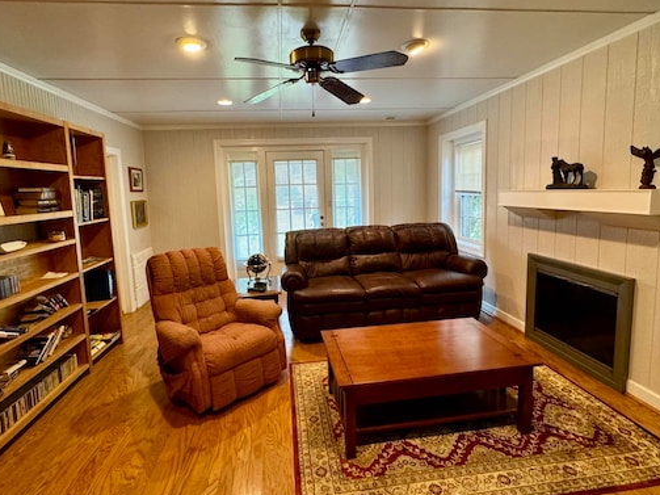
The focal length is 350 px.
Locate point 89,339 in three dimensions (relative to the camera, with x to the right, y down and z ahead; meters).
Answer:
(-1.98, 0.75, 2.85)

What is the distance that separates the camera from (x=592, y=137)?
2554 mm

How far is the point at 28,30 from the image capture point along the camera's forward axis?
73.7 inches

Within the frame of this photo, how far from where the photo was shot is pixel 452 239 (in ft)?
13.4

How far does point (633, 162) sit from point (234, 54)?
277 centimetres

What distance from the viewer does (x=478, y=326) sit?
255 cm

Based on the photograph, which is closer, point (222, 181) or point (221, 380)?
point (221, 380)

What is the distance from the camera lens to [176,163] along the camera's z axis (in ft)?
15.7

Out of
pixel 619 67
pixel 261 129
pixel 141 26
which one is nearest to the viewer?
pixel 141 26

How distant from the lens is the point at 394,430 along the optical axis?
2.11 meters

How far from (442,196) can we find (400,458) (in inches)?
147

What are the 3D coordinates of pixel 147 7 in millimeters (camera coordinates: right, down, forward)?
(-955, -1260, 1705)

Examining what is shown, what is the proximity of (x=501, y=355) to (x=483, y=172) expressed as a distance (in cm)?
243

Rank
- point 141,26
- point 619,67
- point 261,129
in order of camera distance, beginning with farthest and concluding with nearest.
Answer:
point 261,129
point 619,67
point 141,26

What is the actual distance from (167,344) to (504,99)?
3.70 metres

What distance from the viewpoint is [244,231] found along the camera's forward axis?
5235 millimetres

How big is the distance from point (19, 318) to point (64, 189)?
38.2 inches

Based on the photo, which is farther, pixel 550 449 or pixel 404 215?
pixel 404 215

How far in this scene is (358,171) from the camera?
5.29 m

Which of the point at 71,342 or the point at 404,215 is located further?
the point at 404,215

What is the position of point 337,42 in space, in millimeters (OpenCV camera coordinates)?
(51, -1389, 2260)

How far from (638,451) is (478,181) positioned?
297 cm

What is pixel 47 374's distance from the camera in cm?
240
